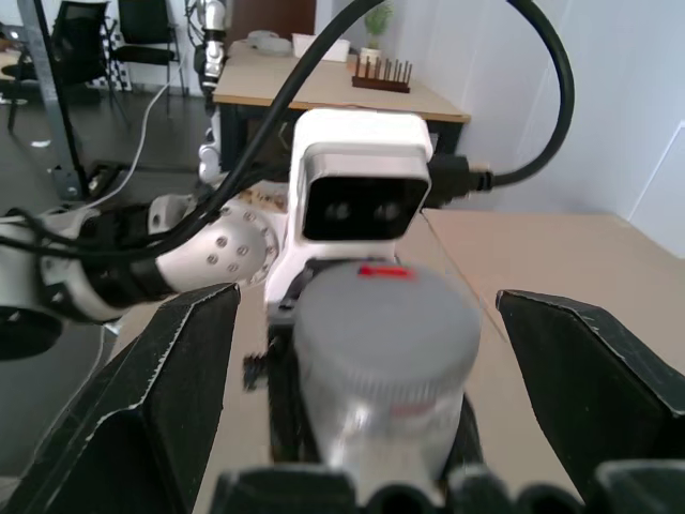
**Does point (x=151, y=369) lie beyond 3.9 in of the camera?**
no

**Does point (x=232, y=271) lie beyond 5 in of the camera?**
yes

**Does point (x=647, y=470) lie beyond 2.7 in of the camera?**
no

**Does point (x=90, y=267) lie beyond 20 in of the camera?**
no

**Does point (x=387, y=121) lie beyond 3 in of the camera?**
yes

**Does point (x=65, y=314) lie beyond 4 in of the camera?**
yes

